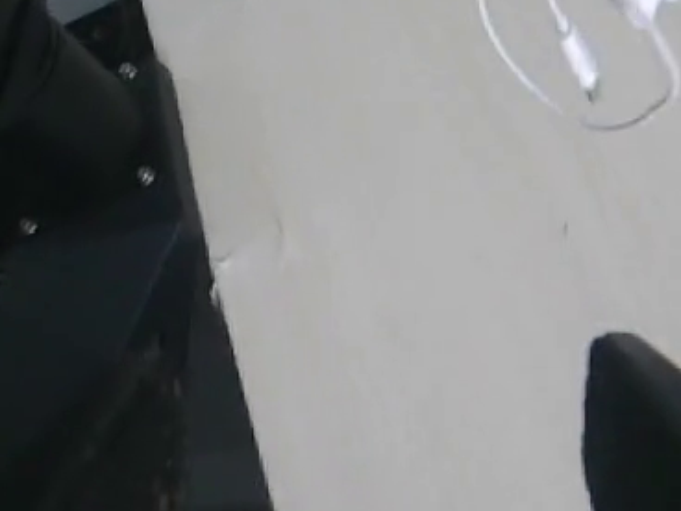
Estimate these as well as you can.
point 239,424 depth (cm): 46.1
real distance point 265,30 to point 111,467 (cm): 47.4
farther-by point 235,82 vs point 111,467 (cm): 44.0
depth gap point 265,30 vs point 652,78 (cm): 8.9
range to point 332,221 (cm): 48.4
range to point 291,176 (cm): 50.1
